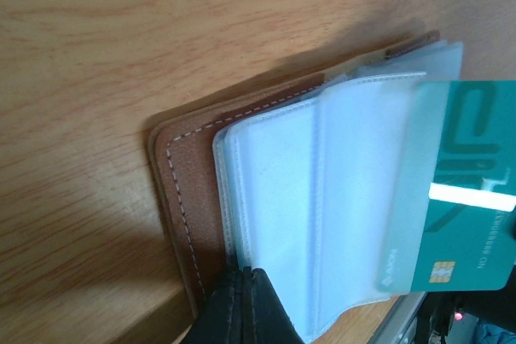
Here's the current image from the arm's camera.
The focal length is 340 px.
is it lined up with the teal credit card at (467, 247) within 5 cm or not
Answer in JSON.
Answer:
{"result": false}
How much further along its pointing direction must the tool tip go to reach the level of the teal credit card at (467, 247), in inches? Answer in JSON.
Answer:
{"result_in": 1.5}
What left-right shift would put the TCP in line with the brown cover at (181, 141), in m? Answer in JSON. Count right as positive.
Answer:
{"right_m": -0.014}
